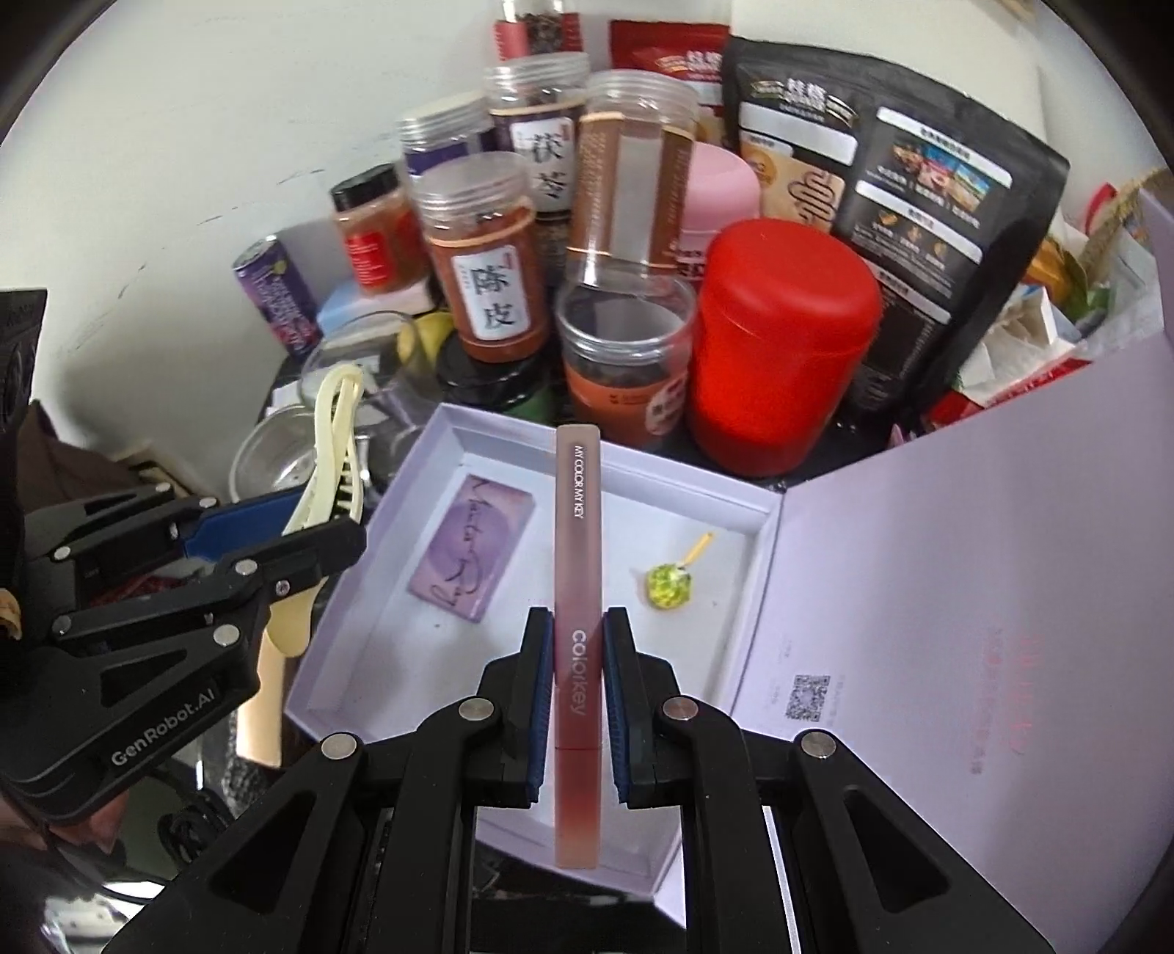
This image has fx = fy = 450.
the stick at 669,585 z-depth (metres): 0.245
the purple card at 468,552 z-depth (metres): 0.274
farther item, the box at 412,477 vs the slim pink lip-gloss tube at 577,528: box
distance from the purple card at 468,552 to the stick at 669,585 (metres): 0.123
